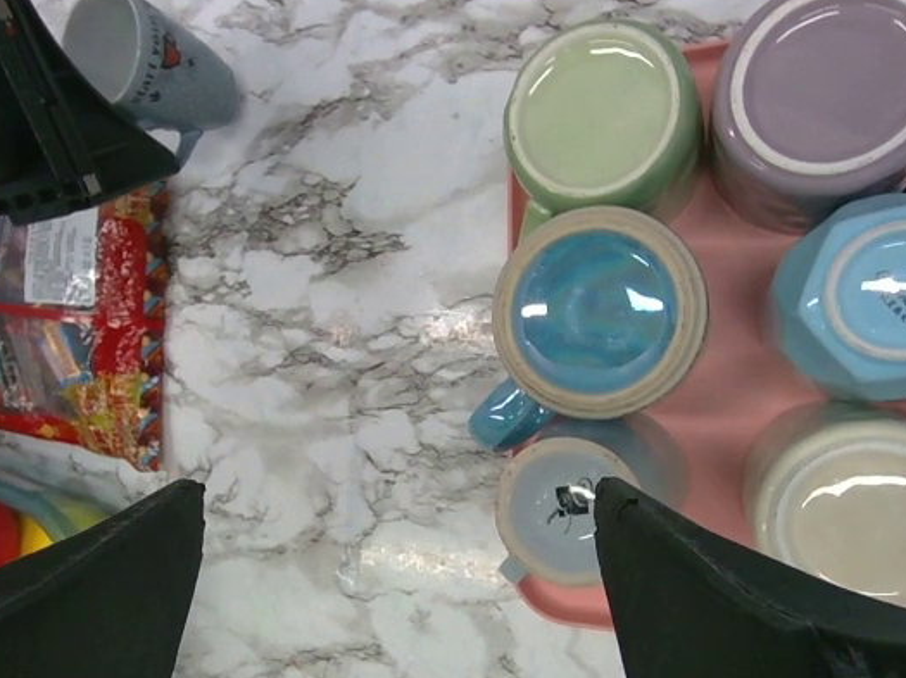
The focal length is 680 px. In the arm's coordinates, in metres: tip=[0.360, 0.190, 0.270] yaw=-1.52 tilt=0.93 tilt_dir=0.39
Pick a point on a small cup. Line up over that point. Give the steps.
Small cup: pixel (870, 316)
Spot straight below the gripper: (557, 444)
Offset right in the image ~ 0.114 m
Offset up in the image ~ 0.047 m
Image right, in the arm's axes = (cos(yaw), sin(yaw)) = (cos(-1.52), sin(-1.52)) = (0.051, -0.999)
Image up, in the arm's axes = (-sin(yaw), cos(yaw)) = (0.999, 0.051)
Move = offset right * image right + offset up * image up = 0.114 * (0.051, -0.999) + 0.047 * (0.999, 0.051) = (0.053, -0.111) m
New position = tip + move = (0.360, 0.190) + (0.053, -0.111) = (0.413, 0.079) m
Distance to move = sqrt(0.053**2 + (-0.111)**2) = 0.123 m
Lined up before the move (within 0.02 m)? 0.123 >= 0.02, so no
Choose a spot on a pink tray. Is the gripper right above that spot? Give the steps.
Pink tray: pixel (717, 428)
Spot straight below the gripper: (557, 444)
Offset right in the image ~ 0.063 m
Offset up in the image ~ 0.003 m
Image right, in the arm's axes = (cos(yaw), sin(yaw)) = (cos(-1.52), sin(-1.52)) = (0.051, -0.999)
Image up, in the arm's axes = (-sin(yaw), cos(yaw)) = (0.999, 0.051)
Move = offset right * image right + offset up * image up = 0.063 * (0.051, -0.999) + 0.003 * (0.999, 0.051) = (0.006, -0.063) m
New position = tip + move = (0.360, 0.190) + (0.006, -0.063) = (0.366, 0.127) m
Distance to move = sqrt(0.006**2 + (-0.063)**2) = 0.063 m
Lined up (within 0.02 m)? 0.063 >= 0.02, so no
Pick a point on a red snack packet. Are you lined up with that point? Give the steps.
Red snack packet: pixel (45, 311)
Spot straight below the gripper: (557, 444)
Offset right in the image ~ -0.382 m
Offset up in the image ~ 0.087 m
Image right, in the arm's axes = (cos(yaw), sin(yaw)) = (cos(-1.52), sin(-1.52)) = (0.051, -0.999)
Image up, in the arm's axes = (-sin(yaw), cos(yaw)) = (0.999, 0.051)
Move = offset right * image right + offset up * image up = -0.382 * (0.051, -0.999) + 0.087 * (0.999, 0.051) = (0.067, 0.386) m
New position = tip + move = (0.360, 0.190) + (0.067, 0.386) = (0.427, 0.576) m
Distance to move = sqrt(0.067**2 + 0.386**2) = 0.392 m
Lined up (within 0.02 m)? 0.392 >= 0.02, so no
